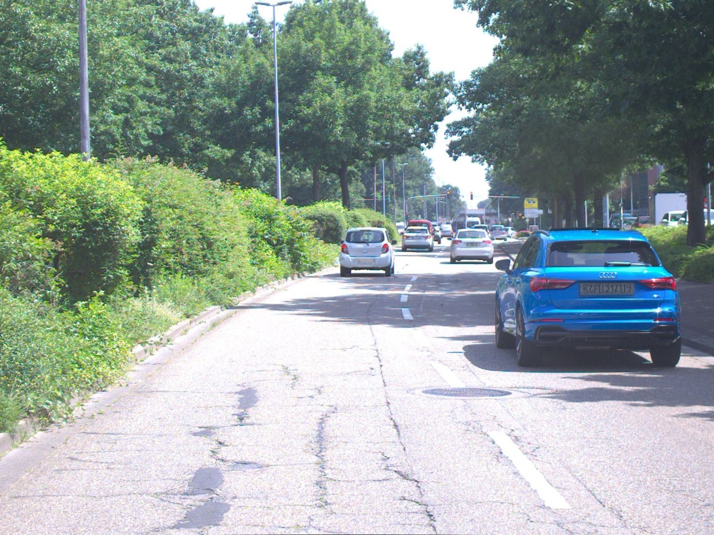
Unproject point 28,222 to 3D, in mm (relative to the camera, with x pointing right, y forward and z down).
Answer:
(-3448, 15993, -474)

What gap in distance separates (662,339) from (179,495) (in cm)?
839

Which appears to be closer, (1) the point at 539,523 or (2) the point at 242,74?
(1) the point at 539,523

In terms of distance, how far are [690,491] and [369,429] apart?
3.24 metres

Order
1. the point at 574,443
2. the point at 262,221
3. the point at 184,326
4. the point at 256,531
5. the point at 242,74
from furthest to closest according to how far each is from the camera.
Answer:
the point at 242,74
the point at 262,221
the point at 184,326
the point at 574,443
the point at 256,531

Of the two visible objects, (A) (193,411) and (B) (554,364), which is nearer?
(A) (193,411)

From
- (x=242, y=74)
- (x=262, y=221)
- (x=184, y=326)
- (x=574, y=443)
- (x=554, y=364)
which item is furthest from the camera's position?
(x=242, y=74)

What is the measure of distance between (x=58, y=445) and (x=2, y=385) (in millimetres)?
630

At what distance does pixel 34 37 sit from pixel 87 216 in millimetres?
35007

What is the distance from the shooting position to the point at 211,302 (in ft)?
85.9

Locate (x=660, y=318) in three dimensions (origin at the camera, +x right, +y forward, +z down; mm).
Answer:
(3174, 16024, 536)

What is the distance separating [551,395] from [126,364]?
4259 millimetres

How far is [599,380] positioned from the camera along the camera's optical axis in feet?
51.5

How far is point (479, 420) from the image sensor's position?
12.3m

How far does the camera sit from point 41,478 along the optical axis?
9321 millimetres

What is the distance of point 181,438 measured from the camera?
11165 mm

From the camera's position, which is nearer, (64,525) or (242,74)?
(64,525)

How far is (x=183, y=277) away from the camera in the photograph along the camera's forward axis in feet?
92.2

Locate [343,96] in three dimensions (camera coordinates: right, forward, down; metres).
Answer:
(-0.64, 73.16, -8.11)

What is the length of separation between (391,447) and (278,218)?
111ft

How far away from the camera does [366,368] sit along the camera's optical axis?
1679 cm

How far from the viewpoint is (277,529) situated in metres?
7.77

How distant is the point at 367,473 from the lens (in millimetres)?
9627
